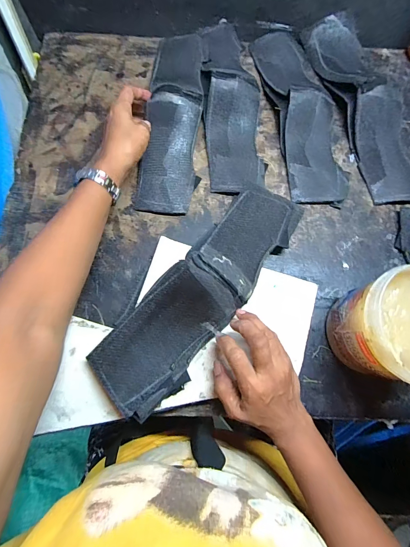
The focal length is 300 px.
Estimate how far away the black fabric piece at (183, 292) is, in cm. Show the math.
Opposite edges: (292, 203), (109, 399)
Physical size ~ 32.2 cm
Size in the image = sqrt((292 - 109)**2 + (399 - 203)**2) = 268 px
Distance = focal length * physical size / size in the image = 300 * 32.2 / 268 = 36.0 cm
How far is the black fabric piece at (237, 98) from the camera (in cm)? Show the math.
Opposite edges: (222, 22), (236, 194)
Physical size ~ 27.3 cm
Size in the image = sqrt((236 - 222)**2 + (194 - 22)**2) = 173 px
Distance = focal length * physical size / size in the image = 300 * 27.3 / 173 = 47.3 cm
